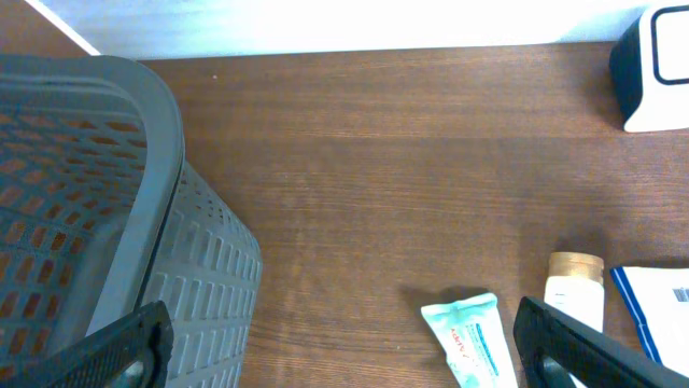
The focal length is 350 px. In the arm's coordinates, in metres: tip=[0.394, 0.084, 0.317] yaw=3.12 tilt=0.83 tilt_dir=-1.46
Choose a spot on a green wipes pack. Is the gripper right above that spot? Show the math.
Green wipes pack: pixel (465, 323)
Where the gripper would land: (385, 326)
Offset right in the picture: about 0.085 m
Offset up in the picture: about 0.003 m
Picture right, in the arm's axes = (cos(yaw), sin(yaw)) = (cos(3.12), sin(3.12)) = (-1.000, 0.022)
Picture up, in the arm's axes = (-sin(yaw), cos(yaw)) = (-0.022, -1.000)
Move = offset right * picture right + offset up * picture up = 0.085 * (-1.000, 0.022) + 0.003 * (-0.022, -1.000) = (-0.085, -0.001) m
Target = tip + move = (0.394, 0.084) + (-0.085, -0.001) = (0.309, 0.083) m
Length of the move = sqrt((-0.085)^2 + (-0.001)^2) = 0.085 m
Lined up (within 0.02 m)? 0.085 >= 0.02, so no
